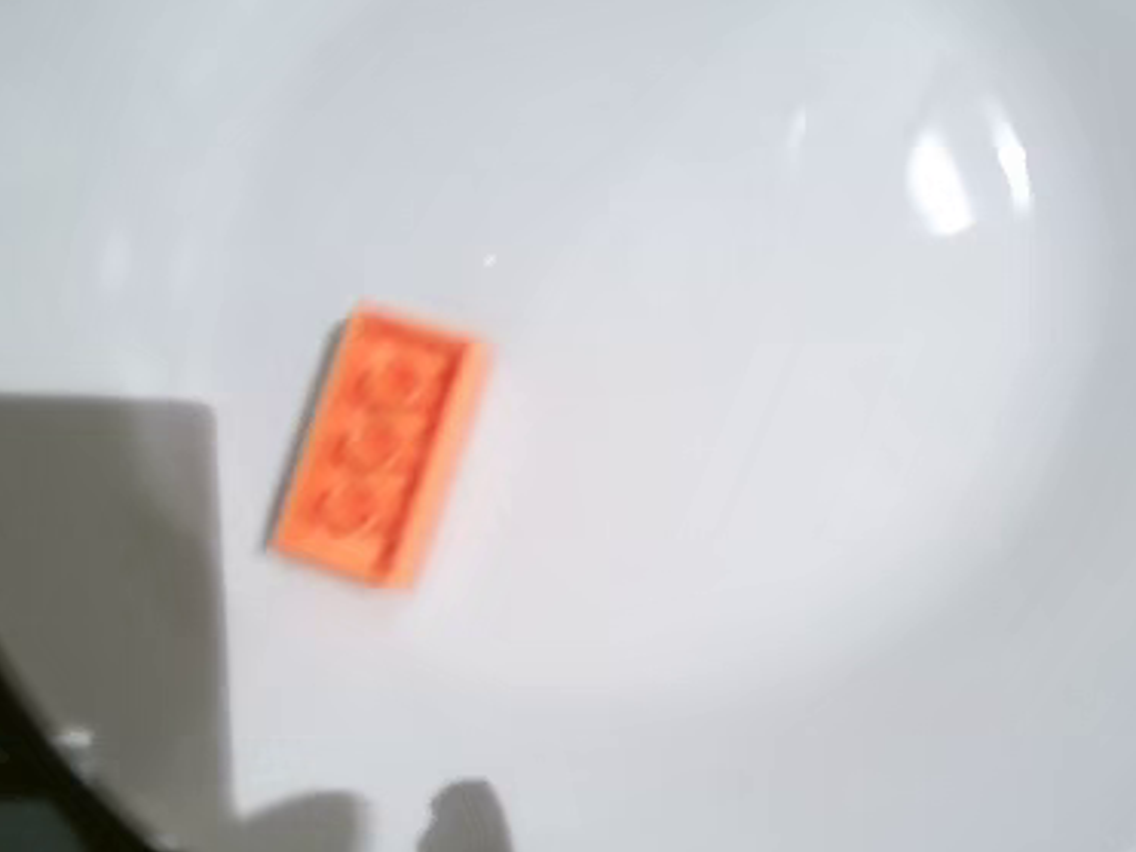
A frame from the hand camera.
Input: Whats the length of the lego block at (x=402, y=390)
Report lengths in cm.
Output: 3.2cm
